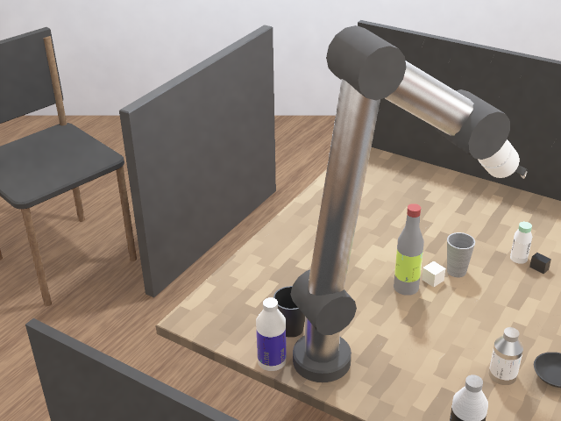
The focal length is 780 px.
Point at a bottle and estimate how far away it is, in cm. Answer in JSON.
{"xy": [506, 357], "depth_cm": 157.6}
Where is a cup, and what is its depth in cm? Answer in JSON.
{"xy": [459, 253], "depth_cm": 185.6}
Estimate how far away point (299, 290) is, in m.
1.57
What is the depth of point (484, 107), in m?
1.39
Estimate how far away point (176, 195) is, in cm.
283.5
